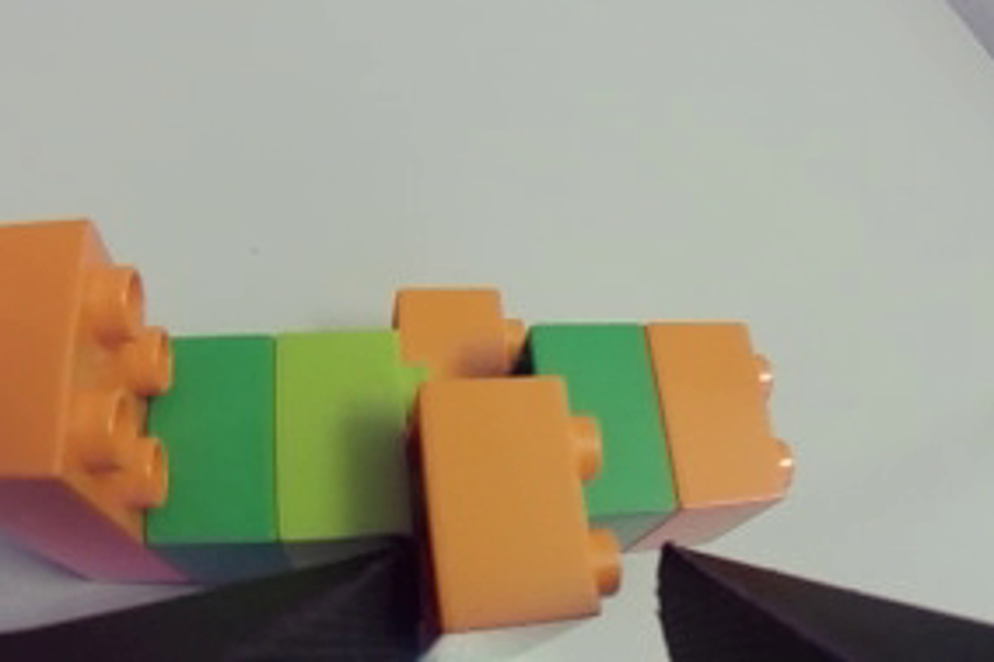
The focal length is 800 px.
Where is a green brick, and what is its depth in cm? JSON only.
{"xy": [593, 355], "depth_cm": 13.9}
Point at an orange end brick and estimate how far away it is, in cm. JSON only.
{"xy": [523, 558], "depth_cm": 11.8}
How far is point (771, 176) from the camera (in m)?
0.26
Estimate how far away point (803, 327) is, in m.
0.23
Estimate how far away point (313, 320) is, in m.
0.16
